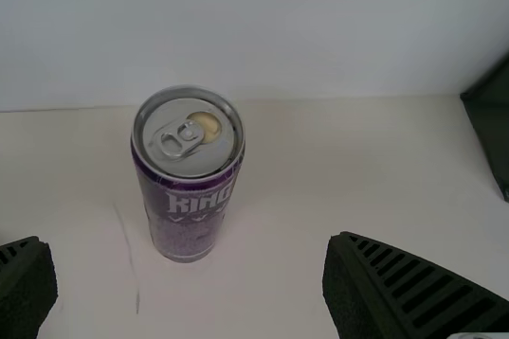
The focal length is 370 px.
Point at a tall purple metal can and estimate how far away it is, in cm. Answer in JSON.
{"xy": [189, 133], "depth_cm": 17.6}
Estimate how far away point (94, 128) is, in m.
0.343
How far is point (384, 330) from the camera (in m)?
0.078
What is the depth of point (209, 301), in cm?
29.8
